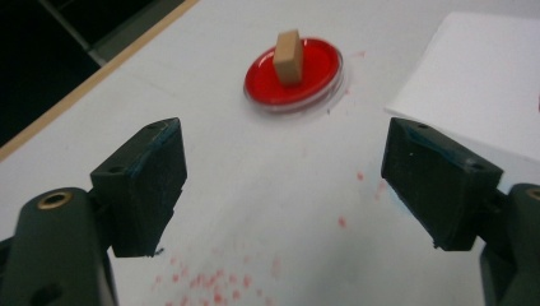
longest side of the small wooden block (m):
0.039
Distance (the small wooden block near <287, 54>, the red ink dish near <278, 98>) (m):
0.031
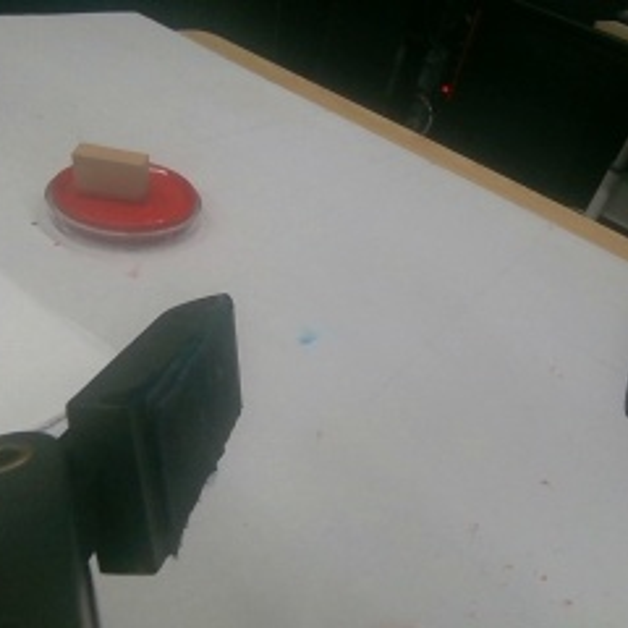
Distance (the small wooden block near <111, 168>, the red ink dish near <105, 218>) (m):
0.027
